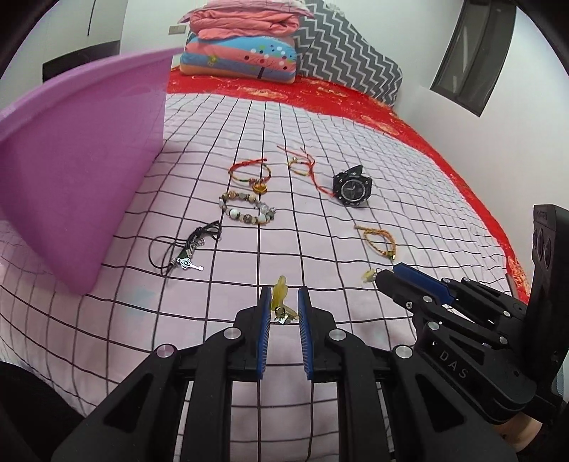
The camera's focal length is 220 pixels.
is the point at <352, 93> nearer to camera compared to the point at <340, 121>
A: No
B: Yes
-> A
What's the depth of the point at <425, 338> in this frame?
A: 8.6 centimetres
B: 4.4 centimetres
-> A
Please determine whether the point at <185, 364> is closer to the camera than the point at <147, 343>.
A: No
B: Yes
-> B
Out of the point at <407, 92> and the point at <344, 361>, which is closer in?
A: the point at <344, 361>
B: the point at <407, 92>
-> A
